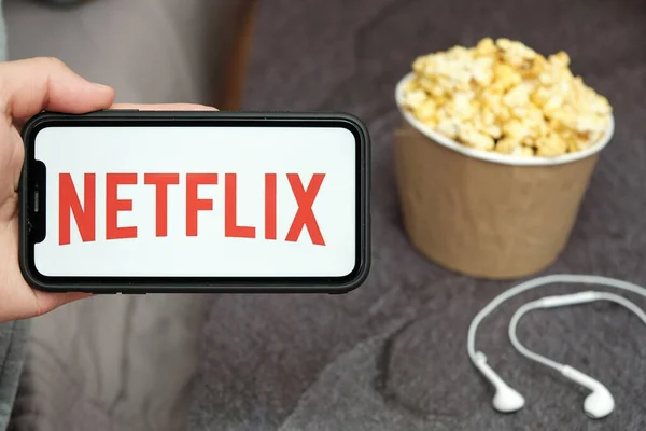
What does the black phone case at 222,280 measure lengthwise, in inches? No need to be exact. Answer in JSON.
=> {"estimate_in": 6}
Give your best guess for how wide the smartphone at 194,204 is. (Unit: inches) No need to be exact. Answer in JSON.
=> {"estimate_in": 3}
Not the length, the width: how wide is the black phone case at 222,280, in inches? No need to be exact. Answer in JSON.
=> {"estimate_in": 3}
